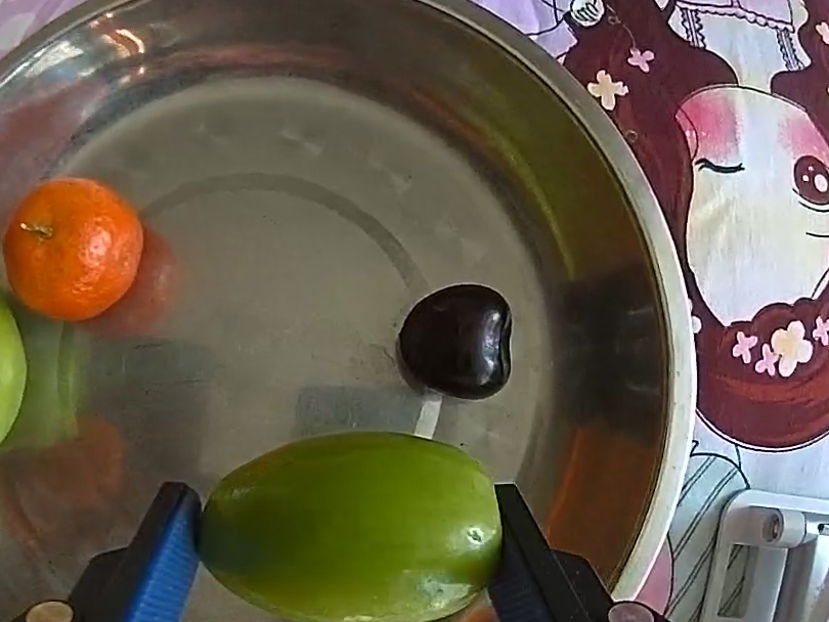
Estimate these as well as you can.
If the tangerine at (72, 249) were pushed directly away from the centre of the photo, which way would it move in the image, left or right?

left

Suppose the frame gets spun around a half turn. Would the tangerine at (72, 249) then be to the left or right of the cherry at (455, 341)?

right

